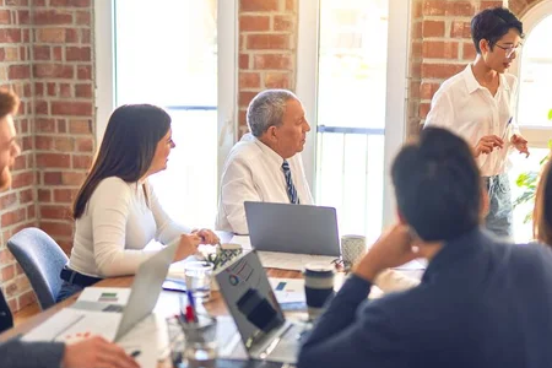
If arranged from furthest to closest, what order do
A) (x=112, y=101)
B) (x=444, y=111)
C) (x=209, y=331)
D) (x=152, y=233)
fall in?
(x=112, y=101)
(x=444, y=111)
(x=152, y=233)
(x=209, y=331)

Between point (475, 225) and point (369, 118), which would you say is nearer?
point (475, 225)

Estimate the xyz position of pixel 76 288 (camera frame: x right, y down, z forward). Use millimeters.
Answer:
(-598, 315, 2792)

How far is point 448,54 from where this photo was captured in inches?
155

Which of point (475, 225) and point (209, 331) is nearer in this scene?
point (475, 225)

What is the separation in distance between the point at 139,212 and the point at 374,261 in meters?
1.21

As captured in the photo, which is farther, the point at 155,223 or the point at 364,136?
the point at 364,136

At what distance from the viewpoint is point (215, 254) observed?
2.78 meters

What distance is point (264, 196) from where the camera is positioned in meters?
3.37

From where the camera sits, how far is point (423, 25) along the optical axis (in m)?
3.94

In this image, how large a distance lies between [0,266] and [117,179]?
1751 millimetres

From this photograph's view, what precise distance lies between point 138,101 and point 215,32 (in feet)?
1.69

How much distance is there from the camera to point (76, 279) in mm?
2800

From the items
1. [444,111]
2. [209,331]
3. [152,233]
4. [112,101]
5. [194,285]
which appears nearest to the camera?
[209,331]

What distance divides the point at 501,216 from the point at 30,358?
250 centimetres

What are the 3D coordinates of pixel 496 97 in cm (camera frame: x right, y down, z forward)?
(90, -35, 381)

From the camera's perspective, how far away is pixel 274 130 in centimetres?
344

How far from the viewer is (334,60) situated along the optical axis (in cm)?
422

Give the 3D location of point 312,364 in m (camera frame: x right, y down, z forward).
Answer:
(0.07, 0.33, 1.69)

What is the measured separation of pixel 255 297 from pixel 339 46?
2297 millimetres

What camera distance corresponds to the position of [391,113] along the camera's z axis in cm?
415

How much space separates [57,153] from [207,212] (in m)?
0.78

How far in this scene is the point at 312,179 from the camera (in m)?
4.33
